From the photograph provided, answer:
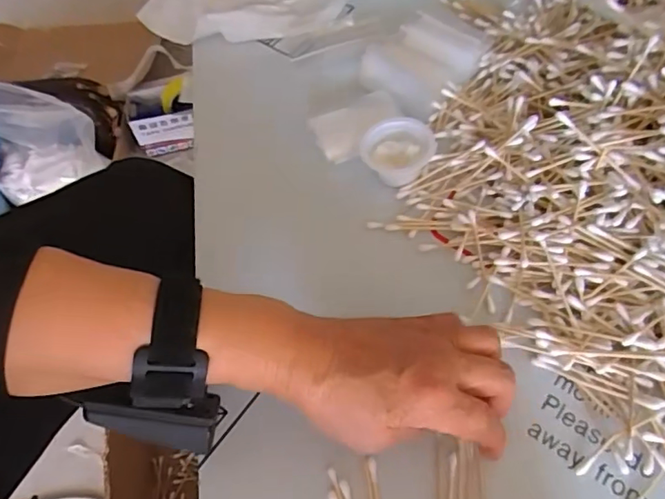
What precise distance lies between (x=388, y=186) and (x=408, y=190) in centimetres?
1.6

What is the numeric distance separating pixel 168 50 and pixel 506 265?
958mm

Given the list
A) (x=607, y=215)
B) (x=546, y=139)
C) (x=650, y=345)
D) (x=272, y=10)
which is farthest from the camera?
(x=272, y=10)

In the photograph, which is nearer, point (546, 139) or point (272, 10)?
point (546, 139)

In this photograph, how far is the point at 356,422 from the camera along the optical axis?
0.266 metres

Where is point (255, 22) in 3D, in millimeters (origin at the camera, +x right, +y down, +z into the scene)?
(-71, -209, 484)

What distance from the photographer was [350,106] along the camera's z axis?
1.403 feet

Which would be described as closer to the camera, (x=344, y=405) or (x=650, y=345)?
(x=344, y=405)

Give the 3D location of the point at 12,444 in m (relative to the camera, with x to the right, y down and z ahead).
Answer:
(-0.212, 0.130, 0.347)

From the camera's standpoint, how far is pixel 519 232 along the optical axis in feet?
1.190

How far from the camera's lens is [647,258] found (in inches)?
13.32

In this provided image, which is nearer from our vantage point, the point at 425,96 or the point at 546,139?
the point at 546,139

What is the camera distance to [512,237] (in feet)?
1.194

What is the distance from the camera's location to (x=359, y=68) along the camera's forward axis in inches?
18.00

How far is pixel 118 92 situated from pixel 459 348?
91.0 centimetres

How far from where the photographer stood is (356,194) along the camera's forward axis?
406 millimetres

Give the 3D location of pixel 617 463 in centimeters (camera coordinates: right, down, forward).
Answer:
(16.7, 12.5, 30.8)

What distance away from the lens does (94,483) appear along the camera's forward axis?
743 mm

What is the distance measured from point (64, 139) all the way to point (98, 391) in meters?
0.675

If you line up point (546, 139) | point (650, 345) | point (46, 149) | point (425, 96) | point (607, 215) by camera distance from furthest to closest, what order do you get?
point (46, 149)
point (425, 96)
point (546, 139)
point (607, 215)
point (650, 345)

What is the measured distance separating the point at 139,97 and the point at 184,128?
0.100 m

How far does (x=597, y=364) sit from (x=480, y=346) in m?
0.084

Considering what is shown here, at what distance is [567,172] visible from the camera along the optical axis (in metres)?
0.367
